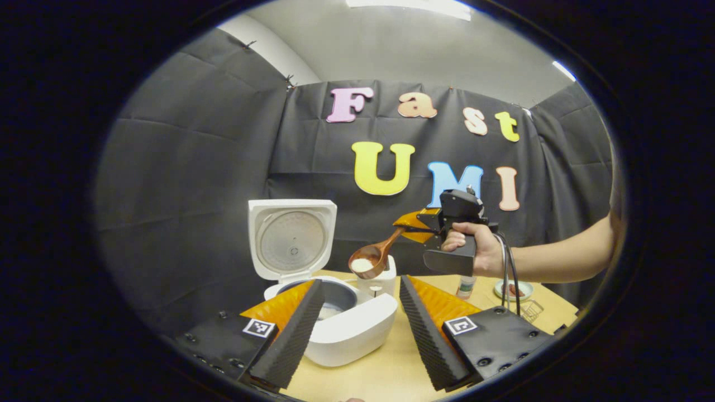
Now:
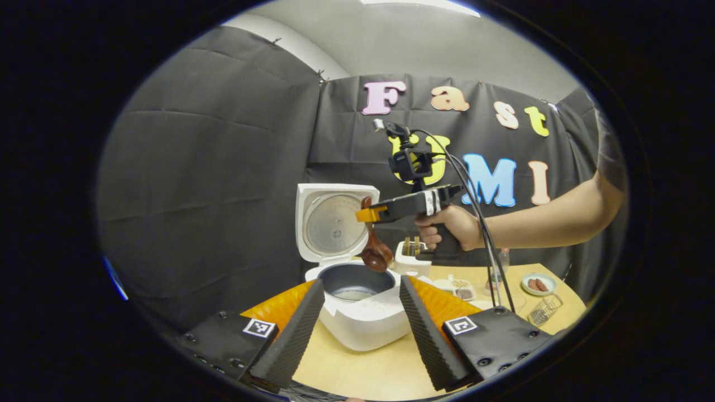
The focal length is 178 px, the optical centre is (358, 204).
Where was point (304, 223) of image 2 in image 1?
[257, 241]
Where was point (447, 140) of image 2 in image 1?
[411, 149]
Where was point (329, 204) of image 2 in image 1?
[282, 221]
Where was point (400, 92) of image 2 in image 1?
[367, 99]
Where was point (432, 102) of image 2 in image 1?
[399, 109]
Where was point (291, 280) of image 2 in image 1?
[254, 297]
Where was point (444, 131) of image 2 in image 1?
[410, 139]
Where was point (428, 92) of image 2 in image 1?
[395, 98]
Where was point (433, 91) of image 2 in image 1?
[401, 98]
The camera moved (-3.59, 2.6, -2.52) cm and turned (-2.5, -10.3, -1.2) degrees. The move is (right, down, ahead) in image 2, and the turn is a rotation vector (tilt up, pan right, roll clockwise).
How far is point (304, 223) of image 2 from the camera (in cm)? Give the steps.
Match in image 1: (257, 241)
Lens distortion: too large to triangulate
Depth by eye ≈ 44.4 cm
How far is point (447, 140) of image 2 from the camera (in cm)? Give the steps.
Match in image 1: (411, 149)
Lens distortion: too large to triangulate
Depth by eye ≈ 90.1 cm
